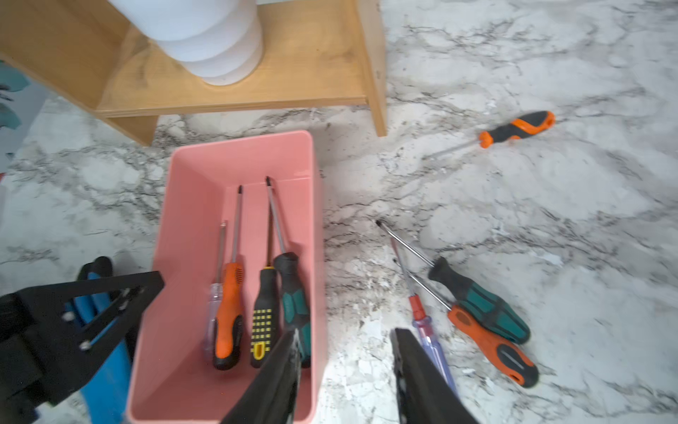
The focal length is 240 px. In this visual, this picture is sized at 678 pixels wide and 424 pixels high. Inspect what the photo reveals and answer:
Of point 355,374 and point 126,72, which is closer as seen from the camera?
point 355,374

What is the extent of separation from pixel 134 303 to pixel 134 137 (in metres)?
0.28

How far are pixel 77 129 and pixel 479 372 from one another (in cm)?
66.0

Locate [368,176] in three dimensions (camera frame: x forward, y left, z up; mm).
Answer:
(306, -37, 41)

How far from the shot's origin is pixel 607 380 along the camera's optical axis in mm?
217

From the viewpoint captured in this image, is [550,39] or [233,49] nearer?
[233,49]

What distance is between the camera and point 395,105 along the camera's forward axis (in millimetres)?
329

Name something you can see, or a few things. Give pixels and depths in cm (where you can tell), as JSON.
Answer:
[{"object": "teal screwdriver", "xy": [480, 299], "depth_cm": 22.7}, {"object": "clear-handled screwdriver", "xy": [421, 324]}, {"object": "orange screwdriver", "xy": [492, 345], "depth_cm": 21.8}, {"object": "orange-black screwdriver", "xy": [517, 130], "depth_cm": 27.7}]

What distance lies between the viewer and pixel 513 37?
1.103 ft

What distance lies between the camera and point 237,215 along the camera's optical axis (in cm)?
31.1

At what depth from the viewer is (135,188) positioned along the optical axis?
347 millimetres

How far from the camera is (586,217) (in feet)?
0.85

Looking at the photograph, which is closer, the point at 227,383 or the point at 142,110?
the point at 227,383

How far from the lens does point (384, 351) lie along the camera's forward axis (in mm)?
249

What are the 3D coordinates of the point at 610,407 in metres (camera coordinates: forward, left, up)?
(0.211, -0.242, -0.164)

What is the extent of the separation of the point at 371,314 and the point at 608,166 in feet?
1.03

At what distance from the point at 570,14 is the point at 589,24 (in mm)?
28

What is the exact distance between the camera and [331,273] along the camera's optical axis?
279mm
